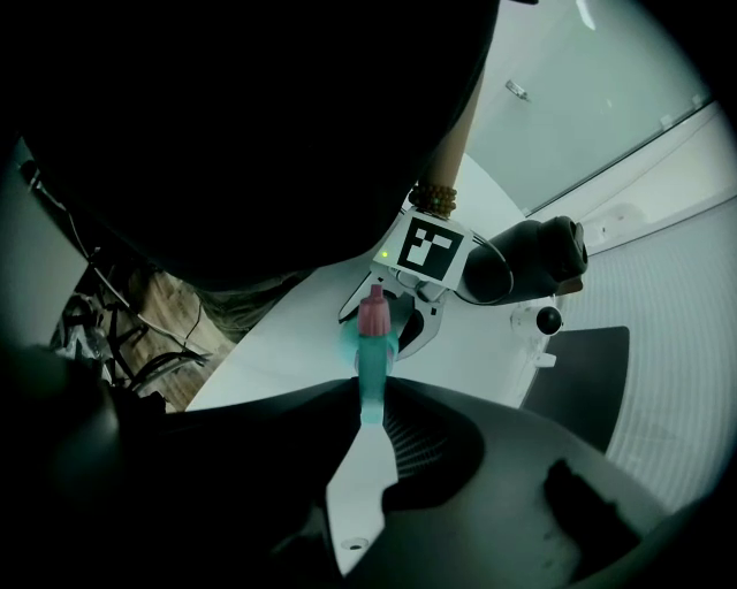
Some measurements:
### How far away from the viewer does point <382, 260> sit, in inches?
6.8

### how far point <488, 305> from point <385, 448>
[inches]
13.2

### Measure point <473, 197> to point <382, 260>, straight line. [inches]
15.6

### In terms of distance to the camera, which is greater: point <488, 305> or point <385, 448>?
point <488, 305>

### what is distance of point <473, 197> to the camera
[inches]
15.0

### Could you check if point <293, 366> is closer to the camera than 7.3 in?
no

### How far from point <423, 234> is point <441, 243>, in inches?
0.7

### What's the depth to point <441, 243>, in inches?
5.8

